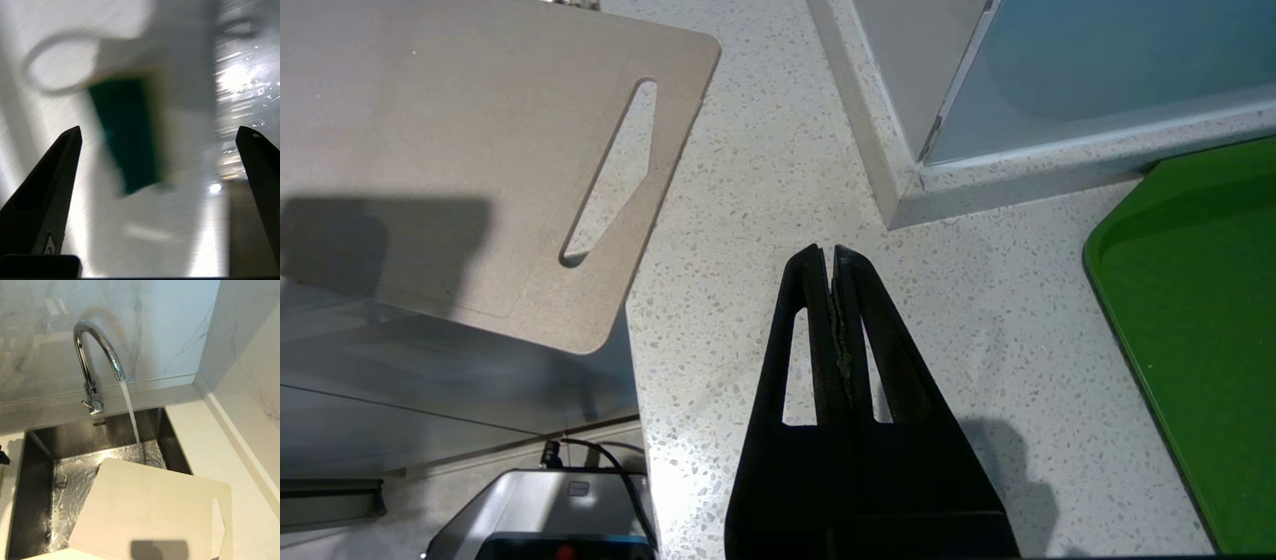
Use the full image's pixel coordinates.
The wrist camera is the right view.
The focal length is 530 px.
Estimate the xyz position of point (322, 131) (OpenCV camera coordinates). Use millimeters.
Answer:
(-304, -98, 351)

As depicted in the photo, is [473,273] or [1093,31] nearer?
[1093,31]

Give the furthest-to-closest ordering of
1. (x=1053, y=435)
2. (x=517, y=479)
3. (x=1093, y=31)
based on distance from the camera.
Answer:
(x=517, y=479) → (x=1053, y=435) → (x=1093, y=31)

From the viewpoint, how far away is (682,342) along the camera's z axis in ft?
0.964

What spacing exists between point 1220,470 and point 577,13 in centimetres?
48.7

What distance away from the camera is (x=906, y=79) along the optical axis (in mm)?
260

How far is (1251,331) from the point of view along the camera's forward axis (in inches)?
11.67

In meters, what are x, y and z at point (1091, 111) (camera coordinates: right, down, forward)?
(0.157, -0.084, 0.263)

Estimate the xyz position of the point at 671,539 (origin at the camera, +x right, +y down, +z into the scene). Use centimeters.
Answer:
(-5.2, 12.7, 25.8)

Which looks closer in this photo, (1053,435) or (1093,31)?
(1093,31)

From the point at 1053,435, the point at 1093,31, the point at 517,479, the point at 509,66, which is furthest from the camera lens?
the point at 517,479

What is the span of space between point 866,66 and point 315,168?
1.165 feet

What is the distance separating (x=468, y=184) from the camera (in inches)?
13.17

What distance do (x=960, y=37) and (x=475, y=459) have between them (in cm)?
120.1

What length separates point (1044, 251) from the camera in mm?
313

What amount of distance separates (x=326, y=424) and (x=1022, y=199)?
0.776 meters

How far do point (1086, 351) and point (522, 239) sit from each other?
0.334 metres

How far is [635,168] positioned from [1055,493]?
30.1cm

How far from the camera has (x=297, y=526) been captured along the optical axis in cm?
89.4

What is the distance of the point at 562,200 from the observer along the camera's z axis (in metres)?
0.328

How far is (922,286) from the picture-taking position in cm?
30.5

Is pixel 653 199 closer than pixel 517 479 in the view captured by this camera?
Yes

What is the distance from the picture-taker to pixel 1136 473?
27.0 centimetres
